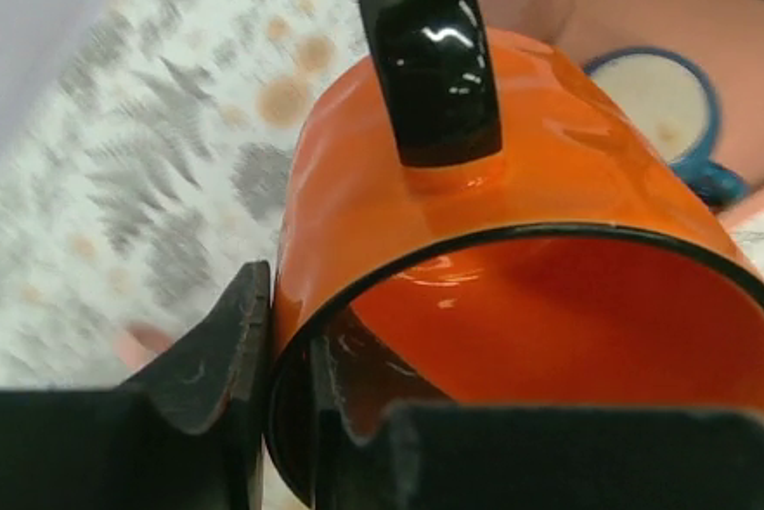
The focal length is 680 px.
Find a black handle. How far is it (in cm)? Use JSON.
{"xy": [428, 63], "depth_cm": 8.9}
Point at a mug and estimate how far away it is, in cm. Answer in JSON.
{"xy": [527, 202], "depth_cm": 9.6}
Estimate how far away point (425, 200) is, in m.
0.102
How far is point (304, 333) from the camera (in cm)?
10.3
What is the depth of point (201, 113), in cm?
51.4
